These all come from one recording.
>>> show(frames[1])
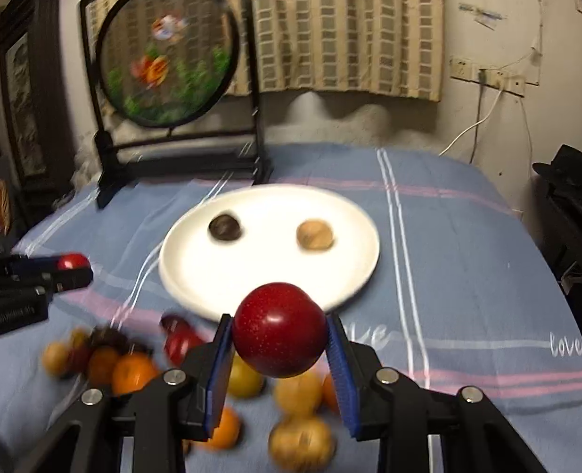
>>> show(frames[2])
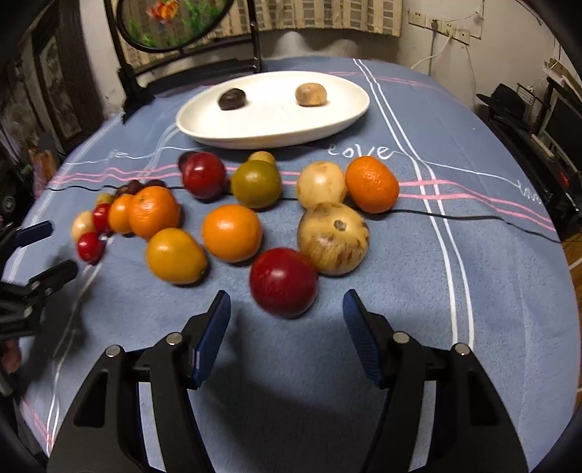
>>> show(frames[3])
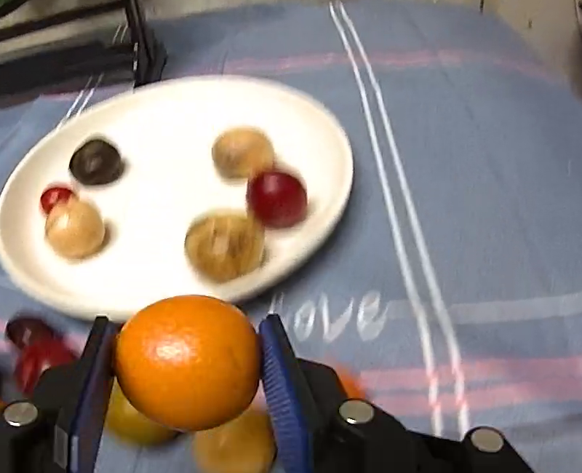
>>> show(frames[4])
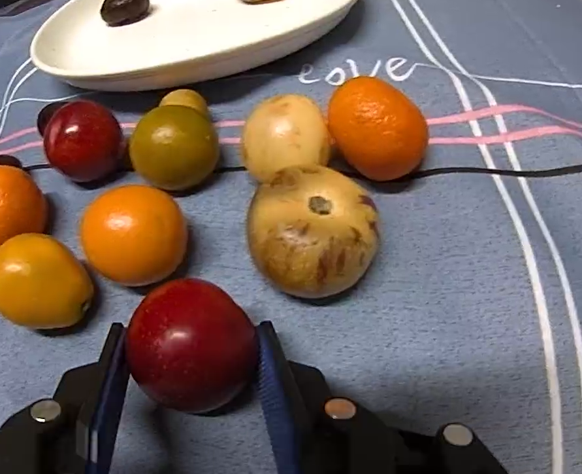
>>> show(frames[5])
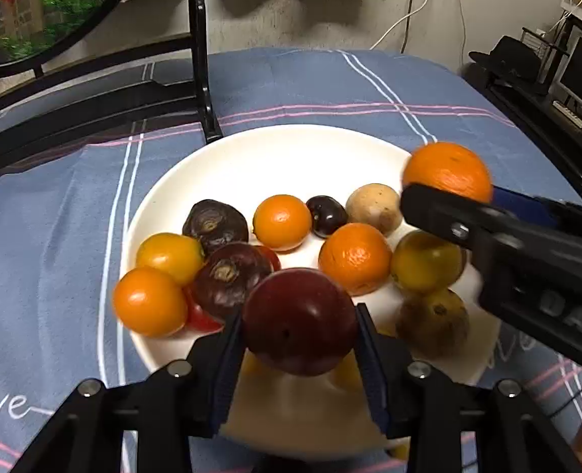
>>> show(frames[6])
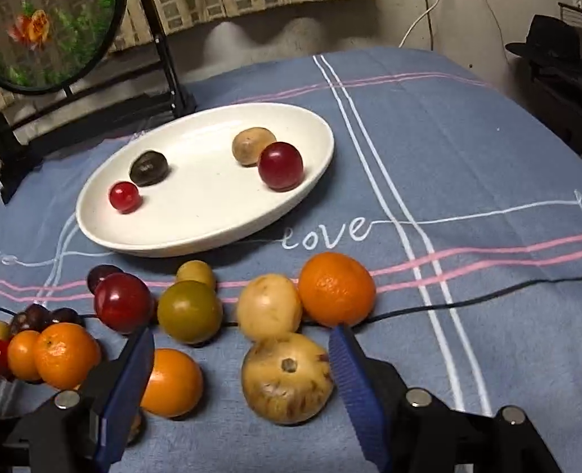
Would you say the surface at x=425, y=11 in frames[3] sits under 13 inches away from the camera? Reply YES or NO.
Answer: NO
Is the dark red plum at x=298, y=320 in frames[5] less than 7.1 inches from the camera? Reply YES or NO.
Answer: YES
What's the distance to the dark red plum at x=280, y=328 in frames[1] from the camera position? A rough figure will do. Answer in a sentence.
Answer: It's 4 inches away.
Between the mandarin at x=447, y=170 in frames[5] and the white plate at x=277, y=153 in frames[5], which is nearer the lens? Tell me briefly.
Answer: Closer: the mandarin
